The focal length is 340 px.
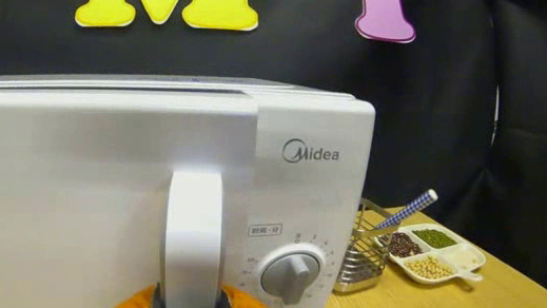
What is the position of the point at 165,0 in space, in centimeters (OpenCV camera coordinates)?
(-18.7, -32.6, 54.4)

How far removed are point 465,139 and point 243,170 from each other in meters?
0.850

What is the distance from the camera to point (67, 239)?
124 mm

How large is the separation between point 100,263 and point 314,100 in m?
0.139

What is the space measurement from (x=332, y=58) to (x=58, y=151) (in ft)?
2.018

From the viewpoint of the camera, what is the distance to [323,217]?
0.633 ft

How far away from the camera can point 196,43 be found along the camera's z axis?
22.75 inches

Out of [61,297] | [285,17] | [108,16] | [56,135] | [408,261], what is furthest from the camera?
[285,17]

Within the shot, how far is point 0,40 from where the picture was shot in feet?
1.447

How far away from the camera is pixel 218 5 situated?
579 millimetres

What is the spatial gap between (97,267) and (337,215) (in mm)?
135

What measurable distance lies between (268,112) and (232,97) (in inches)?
1.49

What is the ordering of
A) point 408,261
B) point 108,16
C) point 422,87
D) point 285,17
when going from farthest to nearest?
1. point 422,87
2. point 285,17
3. point 108,16
4. point 408,261

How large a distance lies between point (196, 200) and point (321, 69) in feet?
1.917

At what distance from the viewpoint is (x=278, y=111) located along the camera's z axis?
167mm

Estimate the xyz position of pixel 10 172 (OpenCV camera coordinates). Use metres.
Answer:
(-0.109, 0.011, 0.110)

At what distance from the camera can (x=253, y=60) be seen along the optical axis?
2.008 feet

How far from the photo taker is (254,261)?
18.9cm

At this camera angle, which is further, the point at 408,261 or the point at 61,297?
the point at 408,261

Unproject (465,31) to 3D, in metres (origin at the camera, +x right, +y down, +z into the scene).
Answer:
(0.541, -0.353, 0.751)

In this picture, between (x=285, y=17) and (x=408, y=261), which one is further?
(x=285, y=17)

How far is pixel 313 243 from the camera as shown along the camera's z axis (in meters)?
0.198

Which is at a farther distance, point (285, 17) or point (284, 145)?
point (285, 17)
